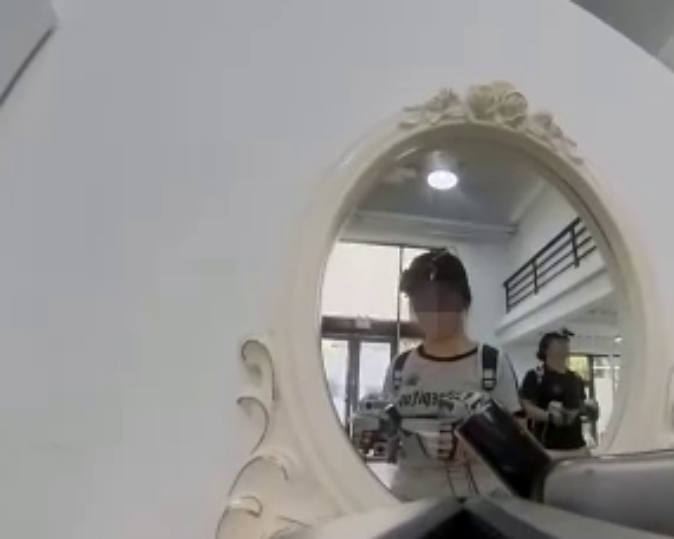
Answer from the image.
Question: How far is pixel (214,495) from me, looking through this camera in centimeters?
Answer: 36.6 centimetres

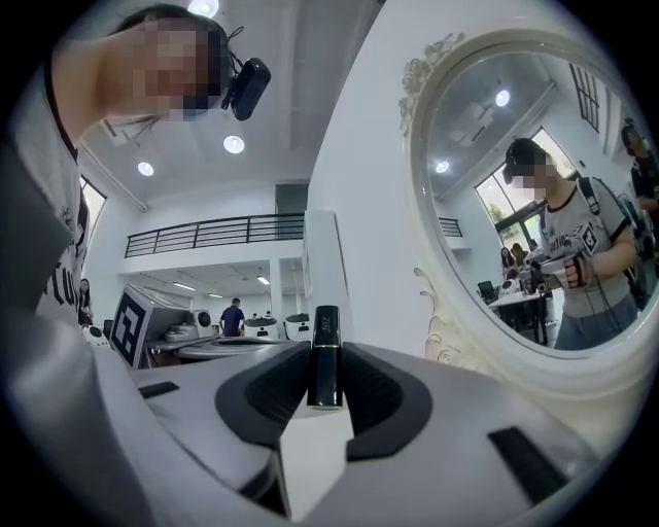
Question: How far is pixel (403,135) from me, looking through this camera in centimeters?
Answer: 32.0 centimetres

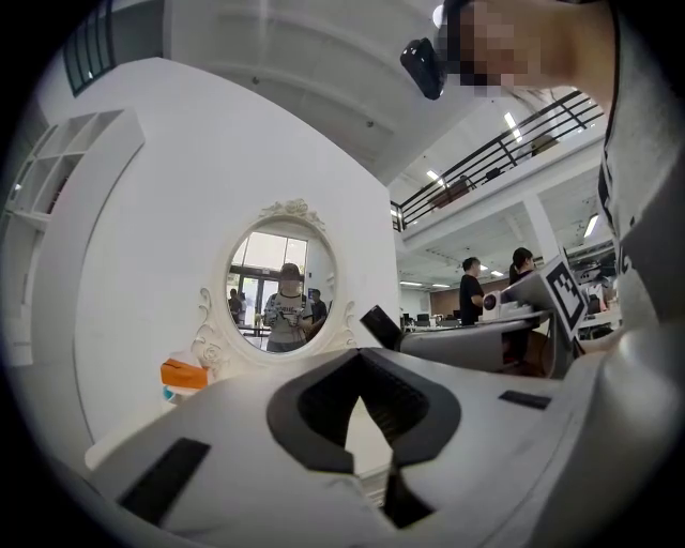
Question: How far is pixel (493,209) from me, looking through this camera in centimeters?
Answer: 185.5 centimetres

